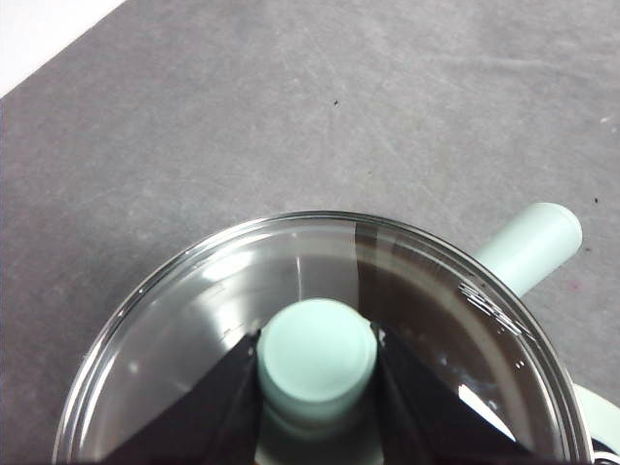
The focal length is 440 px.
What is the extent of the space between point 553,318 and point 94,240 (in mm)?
347

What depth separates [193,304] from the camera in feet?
0.55

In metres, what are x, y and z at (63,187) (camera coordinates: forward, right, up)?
(0.375, -0.205, 0.037)

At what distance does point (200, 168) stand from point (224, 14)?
8.85 inches

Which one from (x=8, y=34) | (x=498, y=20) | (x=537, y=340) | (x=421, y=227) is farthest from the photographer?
(x=498, y=20)

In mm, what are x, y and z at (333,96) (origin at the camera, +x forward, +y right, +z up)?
(435, 24, 133)

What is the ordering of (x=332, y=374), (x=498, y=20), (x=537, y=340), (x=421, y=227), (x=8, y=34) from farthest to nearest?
(x=498, y=20), (x=8, y=34), (x=421, y=227), (x=537, y=340), (x=332, y=374)

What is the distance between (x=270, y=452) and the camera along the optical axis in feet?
0.35

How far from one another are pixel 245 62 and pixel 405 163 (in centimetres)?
20.1

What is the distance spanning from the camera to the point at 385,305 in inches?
6.78

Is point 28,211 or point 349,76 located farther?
point 349,76

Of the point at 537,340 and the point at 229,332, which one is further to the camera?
the point at 229,332

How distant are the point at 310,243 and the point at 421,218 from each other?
20.3cm

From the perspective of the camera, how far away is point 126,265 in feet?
1.10

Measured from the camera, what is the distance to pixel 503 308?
15.5cm

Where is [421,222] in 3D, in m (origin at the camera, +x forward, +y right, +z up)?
(0.358, 0.091, 0.008)

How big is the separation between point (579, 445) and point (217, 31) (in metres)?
0.49

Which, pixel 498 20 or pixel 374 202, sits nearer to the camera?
pixel 374 202

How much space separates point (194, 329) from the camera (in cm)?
16.7

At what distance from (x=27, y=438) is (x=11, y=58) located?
1.124 feet

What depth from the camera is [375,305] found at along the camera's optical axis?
0.17m

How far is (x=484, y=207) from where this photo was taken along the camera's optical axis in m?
0.37

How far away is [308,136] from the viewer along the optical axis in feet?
1.34
